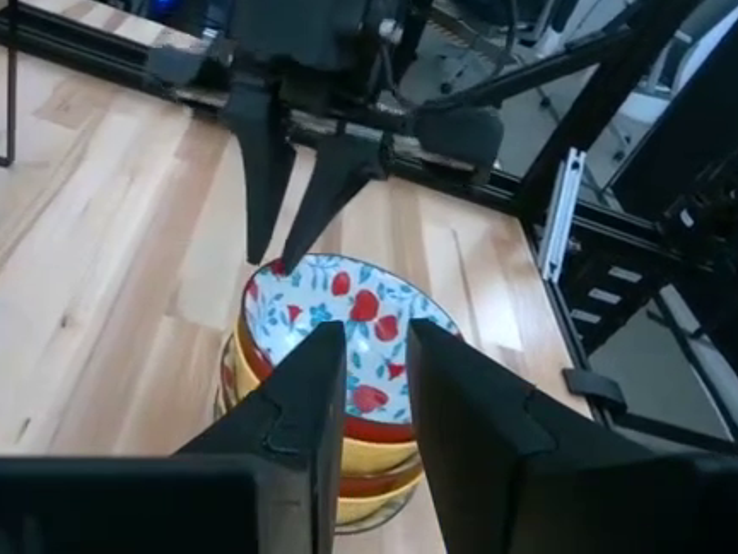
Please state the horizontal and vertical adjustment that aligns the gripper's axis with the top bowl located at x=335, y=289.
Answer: 0.8 cm left, 7.5 cm down
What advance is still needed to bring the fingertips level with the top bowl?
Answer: 19.9 cm
